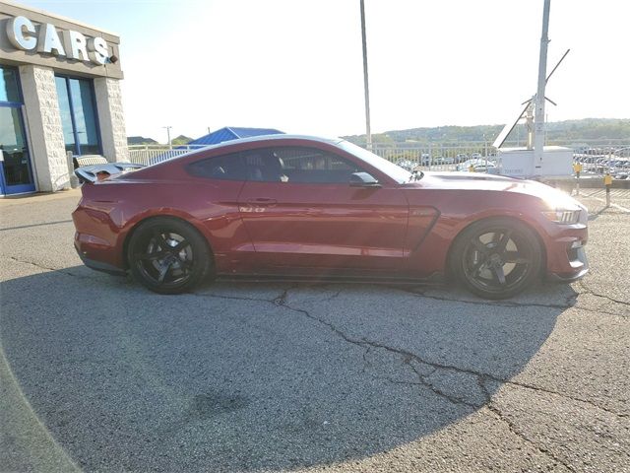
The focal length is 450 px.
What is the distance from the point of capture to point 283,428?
2305 millimetres

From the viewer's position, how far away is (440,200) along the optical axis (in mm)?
3971

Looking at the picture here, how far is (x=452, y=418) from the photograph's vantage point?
235 centimetres

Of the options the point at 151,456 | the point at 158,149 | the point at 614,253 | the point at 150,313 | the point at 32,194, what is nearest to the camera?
the point at 151,456

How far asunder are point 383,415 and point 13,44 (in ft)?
46.1

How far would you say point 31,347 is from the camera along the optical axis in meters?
3.29

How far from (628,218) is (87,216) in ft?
27.0

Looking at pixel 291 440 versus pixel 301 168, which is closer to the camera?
pixel 291 440

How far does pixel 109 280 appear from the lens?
16.1 ft

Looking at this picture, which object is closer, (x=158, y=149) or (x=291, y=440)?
(x=291, y=440)

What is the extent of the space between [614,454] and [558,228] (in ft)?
7.31

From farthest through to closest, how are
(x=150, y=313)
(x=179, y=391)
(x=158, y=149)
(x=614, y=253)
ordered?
(x=158, y=149) → (x=614, y=253) → (x=150, y=313) → (x=179, y=391)

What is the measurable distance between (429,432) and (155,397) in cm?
154

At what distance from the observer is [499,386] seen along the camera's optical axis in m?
2.62

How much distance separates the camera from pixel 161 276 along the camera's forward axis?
4340mm

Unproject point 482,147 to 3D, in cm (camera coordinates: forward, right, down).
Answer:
(1370, 512, -272)

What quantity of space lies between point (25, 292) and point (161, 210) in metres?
1.70

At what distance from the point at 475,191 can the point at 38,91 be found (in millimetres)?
13368

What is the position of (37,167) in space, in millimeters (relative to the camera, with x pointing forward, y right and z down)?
(13367, -8255, -2067)

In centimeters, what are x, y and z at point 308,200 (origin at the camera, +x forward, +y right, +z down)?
(412, -6, -33)

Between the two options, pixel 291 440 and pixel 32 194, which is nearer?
pixel 291 440

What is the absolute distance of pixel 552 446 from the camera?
212cm

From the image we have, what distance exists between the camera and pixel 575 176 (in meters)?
12.9
